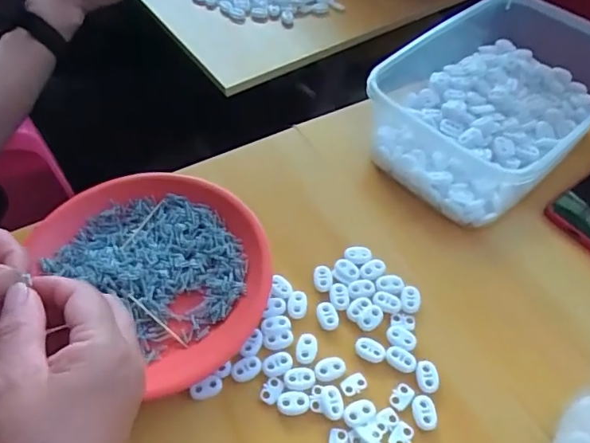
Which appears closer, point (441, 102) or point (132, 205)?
point (132, 205)

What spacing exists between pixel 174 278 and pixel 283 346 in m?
0.103

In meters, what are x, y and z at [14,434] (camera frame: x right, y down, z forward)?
(-0.119, 0.090, 0.205)

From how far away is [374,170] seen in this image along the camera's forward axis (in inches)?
19.38

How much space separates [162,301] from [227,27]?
0.459 meters

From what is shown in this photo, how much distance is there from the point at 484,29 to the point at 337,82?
1.259 ft

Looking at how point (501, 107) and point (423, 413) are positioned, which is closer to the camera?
point (423, 413)

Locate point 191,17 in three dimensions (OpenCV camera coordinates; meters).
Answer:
(-0.154, -0.302, 0.723)

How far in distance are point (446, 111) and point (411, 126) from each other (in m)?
0.047

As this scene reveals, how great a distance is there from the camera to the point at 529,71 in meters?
0.508

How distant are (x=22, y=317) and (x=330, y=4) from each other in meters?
0.576

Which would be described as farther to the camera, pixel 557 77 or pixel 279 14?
pixel 279 14

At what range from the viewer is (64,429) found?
208mm

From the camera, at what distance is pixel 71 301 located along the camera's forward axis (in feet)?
0.820

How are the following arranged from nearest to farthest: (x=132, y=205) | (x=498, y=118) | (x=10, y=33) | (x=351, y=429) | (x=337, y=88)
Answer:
(x=351, y=429), (x=132, y=205), (x=498, y=118), (x=10, y=33), (x=337, y=88)

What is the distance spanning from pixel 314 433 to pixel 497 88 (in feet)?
1.219

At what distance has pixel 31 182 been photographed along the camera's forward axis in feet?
2.389

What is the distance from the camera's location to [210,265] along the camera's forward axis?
0.395m

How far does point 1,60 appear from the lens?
0.566 meters

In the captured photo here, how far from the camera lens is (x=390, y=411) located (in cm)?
33.8

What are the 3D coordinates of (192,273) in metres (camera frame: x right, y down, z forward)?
(-0.083, 0.042, 0.392)

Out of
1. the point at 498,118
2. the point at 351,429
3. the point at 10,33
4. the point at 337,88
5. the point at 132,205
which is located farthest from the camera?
the point at 337,88

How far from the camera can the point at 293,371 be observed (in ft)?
1.149
